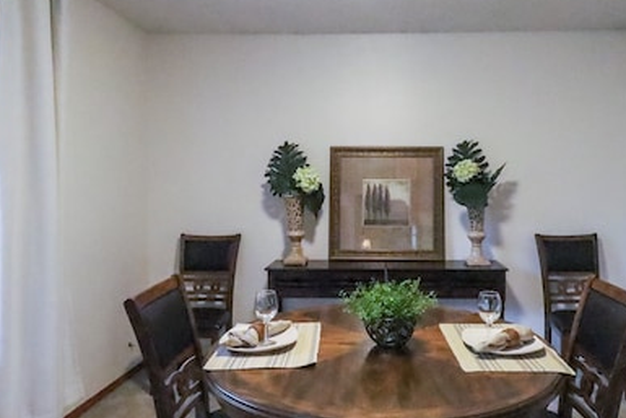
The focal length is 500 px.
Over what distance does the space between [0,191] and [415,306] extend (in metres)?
1.87

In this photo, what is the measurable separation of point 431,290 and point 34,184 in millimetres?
2246

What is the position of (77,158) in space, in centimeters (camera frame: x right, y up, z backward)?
(-131, 28, -303)

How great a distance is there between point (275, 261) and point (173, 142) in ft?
3.78

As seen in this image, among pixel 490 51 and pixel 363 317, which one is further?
pixel 490 51

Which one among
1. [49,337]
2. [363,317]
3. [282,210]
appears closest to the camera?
[363,317]

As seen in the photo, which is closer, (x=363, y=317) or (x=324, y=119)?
(x=363, y=317)

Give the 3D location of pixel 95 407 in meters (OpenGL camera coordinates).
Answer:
(-1.25, -1.16, -3.10)

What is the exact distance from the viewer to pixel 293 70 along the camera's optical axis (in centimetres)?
370

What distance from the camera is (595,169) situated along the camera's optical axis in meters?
3.39

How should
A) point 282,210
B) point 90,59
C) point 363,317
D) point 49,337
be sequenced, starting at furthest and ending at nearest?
point 282,210, point 90,59, point 49,337, point 363,317

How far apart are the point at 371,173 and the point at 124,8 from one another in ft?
6.17

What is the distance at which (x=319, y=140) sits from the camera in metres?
3.67

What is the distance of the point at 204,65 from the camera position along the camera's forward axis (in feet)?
12.4

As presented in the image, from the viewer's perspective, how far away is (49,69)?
2.59 m

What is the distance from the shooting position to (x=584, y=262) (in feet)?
10.4

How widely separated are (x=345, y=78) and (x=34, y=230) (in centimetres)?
215

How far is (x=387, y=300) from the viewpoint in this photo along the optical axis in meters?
1.61

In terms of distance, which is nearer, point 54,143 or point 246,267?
point 54,143

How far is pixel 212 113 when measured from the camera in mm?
3790

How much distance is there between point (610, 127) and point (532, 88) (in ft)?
2.04

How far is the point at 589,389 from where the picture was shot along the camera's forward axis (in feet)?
5.11

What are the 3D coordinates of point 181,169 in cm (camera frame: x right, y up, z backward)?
(-94, 28, -381)
